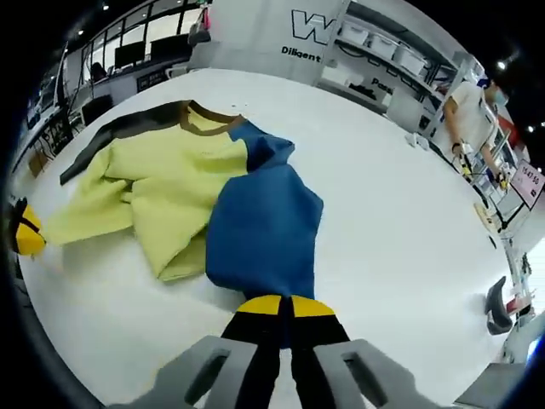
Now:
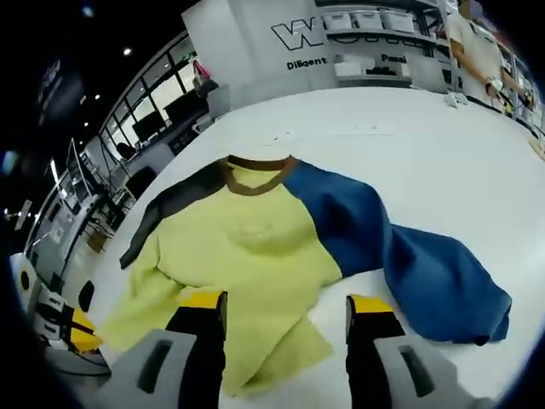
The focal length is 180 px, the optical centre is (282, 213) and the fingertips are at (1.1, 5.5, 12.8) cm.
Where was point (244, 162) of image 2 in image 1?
[201, 110]
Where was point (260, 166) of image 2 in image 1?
[212, 116]
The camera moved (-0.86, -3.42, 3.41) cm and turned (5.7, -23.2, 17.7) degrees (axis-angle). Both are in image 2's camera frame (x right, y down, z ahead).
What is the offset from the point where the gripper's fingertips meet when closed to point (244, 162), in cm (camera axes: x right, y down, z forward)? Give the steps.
In image 1: (201, 110)
Lens distortion: too large to triangulate
Depth ≈ 31.1 cm
Right of the camera ≈ -6.9 cm
Down from the camera ≈ -9.3 cm
From the fingertips = (right, down, depth) - fingertips = (-6.9, -9.3, 31.1) - (1.1, 5.5, 12.8) = (-8.0, -14.8, 18.3) cm
Between the fingers? no
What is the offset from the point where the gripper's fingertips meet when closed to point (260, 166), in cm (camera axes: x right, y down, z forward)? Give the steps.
In image 1: (212, 116)
Lens distortion: too large to triangulate
Depth ≈ 30.8 cm
Right of the camera ≈ -4.0 cm
Down from the camera ≈ -8.3 cm
From the fingertips = (right, down, depth) - fingertips = (-4.0, -8.3, 30.8) - (1.1, 5.5, 12.8) = (-5.1, -13.8, 18.0) cm
Between the fingers? no
